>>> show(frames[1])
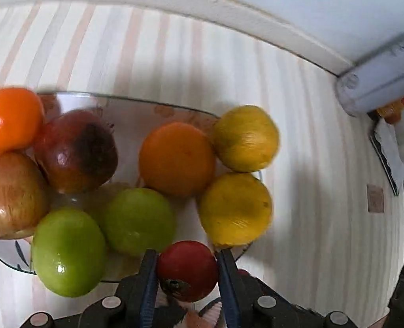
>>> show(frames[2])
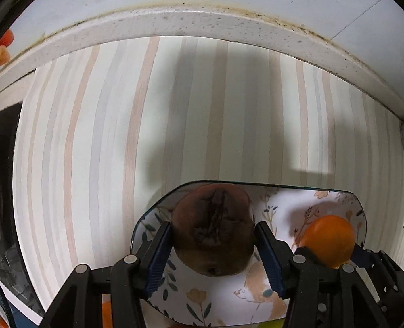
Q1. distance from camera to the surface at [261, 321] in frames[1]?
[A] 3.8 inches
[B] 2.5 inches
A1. [B]

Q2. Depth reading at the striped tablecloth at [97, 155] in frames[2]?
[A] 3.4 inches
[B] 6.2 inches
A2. [B]

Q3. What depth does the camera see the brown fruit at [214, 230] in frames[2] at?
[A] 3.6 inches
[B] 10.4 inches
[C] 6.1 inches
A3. [A]

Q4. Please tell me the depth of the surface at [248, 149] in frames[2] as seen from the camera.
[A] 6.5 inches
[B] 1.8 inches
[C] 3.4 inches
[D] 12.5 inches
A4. [A]

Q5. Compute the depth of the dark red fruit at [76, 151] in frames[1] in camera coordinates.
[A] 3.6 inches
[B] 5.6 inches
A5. [B]

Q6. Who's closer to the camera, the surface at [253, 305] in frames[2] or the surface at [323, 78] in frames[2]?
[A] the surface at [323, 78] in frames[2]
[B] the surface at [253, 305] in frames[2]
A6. [B]

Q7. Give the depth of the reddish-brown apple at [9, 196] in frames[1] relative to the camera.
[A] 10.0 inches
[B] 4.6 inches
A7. [B]

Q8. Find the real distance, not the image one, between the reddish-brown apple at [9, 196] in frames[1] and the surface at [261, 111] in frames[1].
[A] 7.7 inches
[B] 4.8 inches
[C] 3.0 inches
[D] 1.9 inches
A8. [A]

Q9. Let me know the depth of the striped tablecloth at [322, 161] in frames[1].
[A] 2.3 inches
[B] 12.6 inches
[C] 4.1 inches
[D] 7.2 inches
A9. [B]

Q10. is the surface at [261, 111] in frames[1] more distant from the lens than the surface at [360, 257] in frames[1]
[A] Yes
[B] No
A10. [B]

